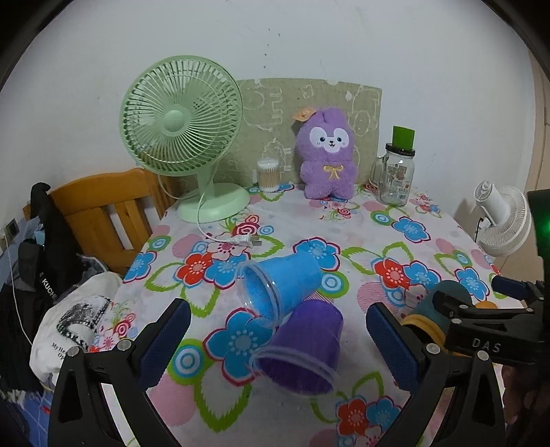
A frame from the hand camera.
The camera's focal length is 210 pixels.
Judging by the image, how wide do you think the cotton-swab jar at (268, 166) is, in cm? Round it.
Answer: Roughly 5 cm.
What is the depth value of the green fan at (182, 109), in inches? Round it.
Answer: Maybe 10 in.
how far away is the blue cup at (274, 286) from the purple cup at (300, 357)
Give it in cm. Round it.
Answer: About 8 cm apart.
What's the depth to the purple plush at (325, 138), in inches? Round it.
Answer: I'd estimate 17 in.
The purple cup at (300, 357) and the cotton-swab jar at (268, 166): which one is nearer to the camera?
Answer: The purple cup is nearer the lens.
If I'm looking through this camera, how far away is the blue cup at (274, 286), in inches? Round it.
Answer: That's 8 in.
